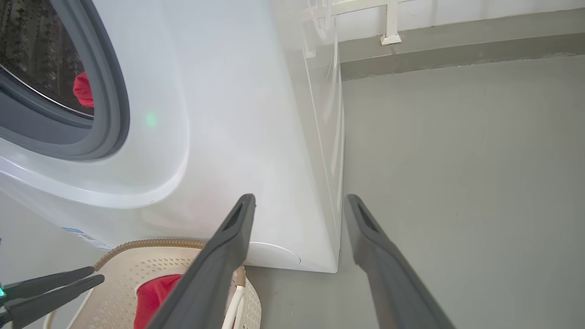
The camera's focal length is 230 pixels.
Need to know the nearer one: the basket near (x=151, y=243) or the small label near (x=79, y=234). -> The basket sits closer.
